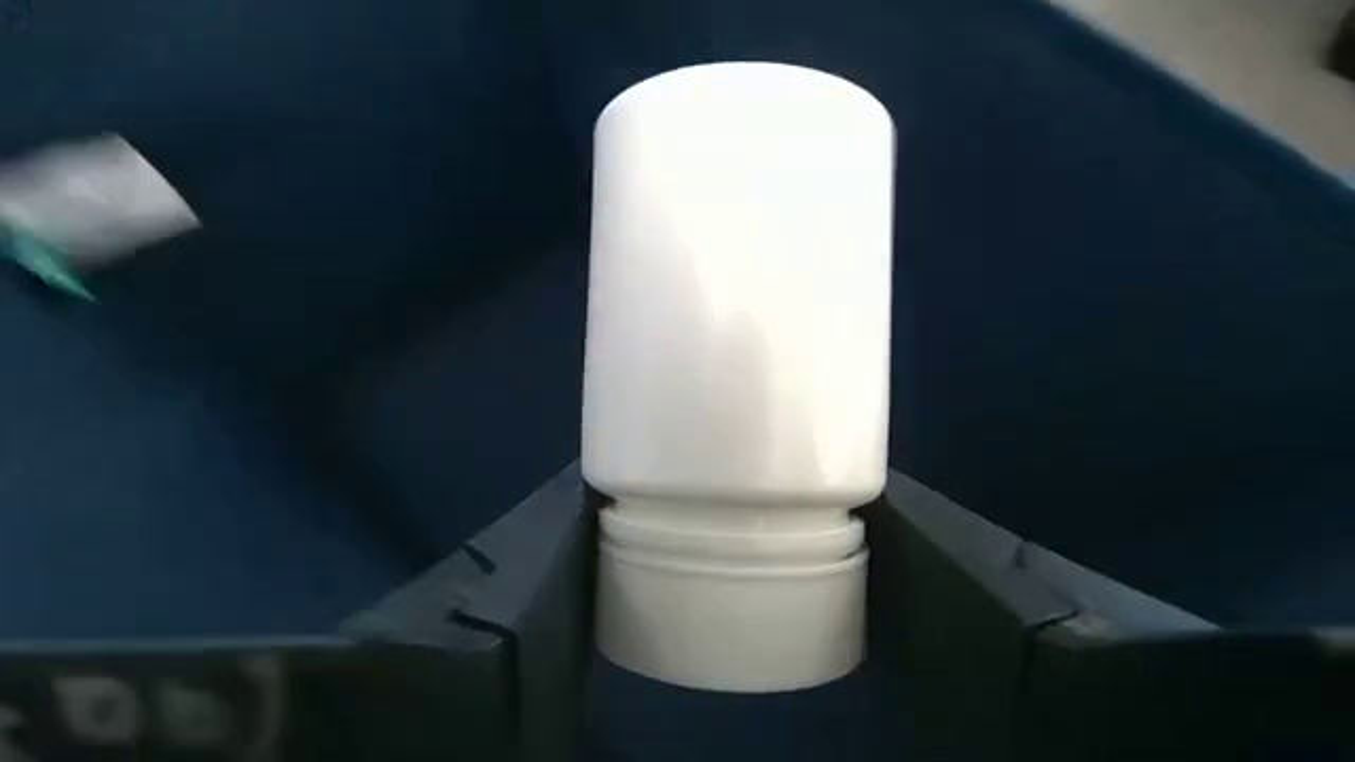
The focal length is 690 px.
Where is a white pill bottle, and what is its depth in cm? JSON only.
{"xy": [735, 358], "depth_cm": 8.2}
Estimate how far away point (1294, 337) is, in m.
0.191
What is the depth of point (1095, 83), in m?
0.209
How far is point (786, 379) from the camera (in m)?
0.082
